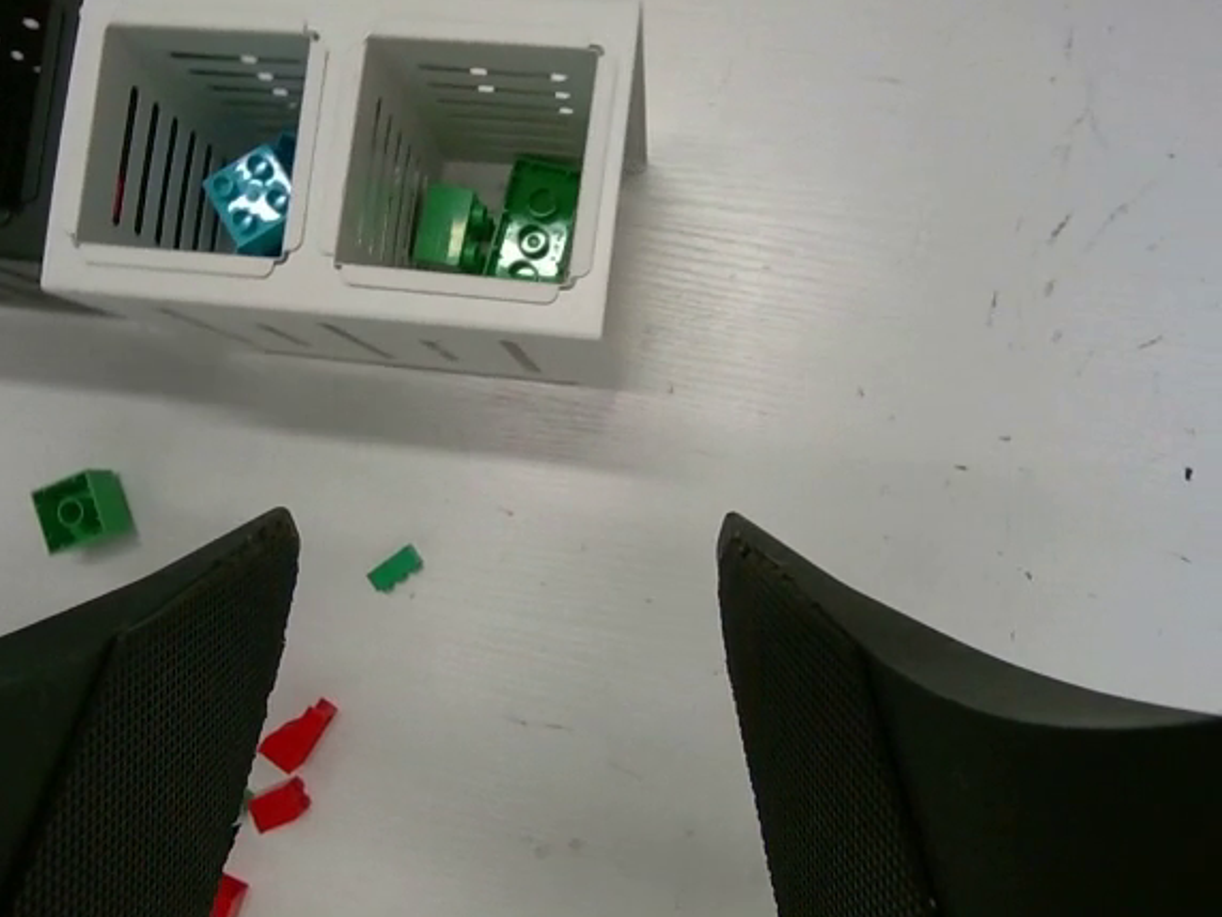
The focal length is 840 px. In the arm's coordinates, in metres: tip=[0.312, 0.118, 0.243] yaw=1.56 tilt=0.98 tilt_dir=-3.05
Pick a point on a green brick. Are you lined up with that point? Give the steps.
Green brick: pixel (80, 511)
Where the gripper would land, going straight down: (603, 520)
Offset right in the picture ≈ -0.249 m
Offset up in the picture ≈ 0.002 m
Picture right, in the arm's axes = (cos(yaw), sin(yaw)) = (cos(1.56), sin(1.56)) = (0.011, 1.000)
Picture up, in the arm's axes = (-sin(yaw), cos(yaw)) = (-1.000, 0.011)
Move = offset right * picture right + offset up * picture up = -0.249 * (0.011, 1.000) + 0.002 * (-1.000, 0.011) = (-0.005, -0.249) m
Target = tip + move = (0.312, 0.118) + (-0.005, -0.249) = (0.307, -0.131) m
Length of the move = sqrt((-0.005)^2 + (-0.249)^2) = 0.249 m
Lined up (within 0.02 m)? 0.249 >= 0.02, so no
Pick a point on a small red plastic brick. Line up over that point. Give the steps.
Small red plastic brick: pixel (289, 747)
Where the gripper would land, going straight down: (603, 520)
Offset right in the picture ≈ -0.141 m
Offset up in the picture ≈ -0.103 m
Picture right, in the arm's axes = (cos(yaw), sin(yaw)) = (cos(1.56), sin(1.56)) = (0.011, 1.000)
Picture up, in the arm's axes = (-sin(yaw), cos(yaw)) = (-1.000, 0.011)
Move = offset right * picture right + offset up * picture up = -0.141 * (0.011, 1.000) + (-0.103) * (-1.000, 0.011) = (0.101, -0.142) m
Target = tip + move = (0.312, 0.118) + (0.101, -0.142) = (0.413, -0.024) m
Length of the move = sqrt(0.101^2 + (-0.142)^2) = 0.174 m
Lined up before moving (within 0.02 m)? 0.174 >= 0.02, so no
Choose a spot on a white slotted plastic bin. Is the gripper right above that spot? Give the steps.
White slotted plastic bin: pixel (402, 90)
Where the gripper would land, going straight down: (603, 520)
Offset right in the picture ≈ -0.065 m
Offset up in the picture ≈ 0.154 m
Picture right, in the arm's axes = (cos(yaw), sin(yaw)) = (cos(1.56), sin(1.56)) = (0.011, 1.000)
Picture up, in the arm's axes = (-sin(yaw), cos(yaw)) = (-1.000, 0.011)
Move = offset right * picture right + offset up * picture up = -0.065 * (0.011, 1.000) + 0.154 * (-1.000, 0.011) = (-0.155, -0.063) m
Target = tip + move = (0.312, 0.118) + (-0.155, -0.063) = (0.157, 0.055) m
Length of the move = sqrt((-0.155)^2 + (-0.063)^2) = 0.167 m
Lined up (within 0.02 m)? 0.167 >= 0.02, so no
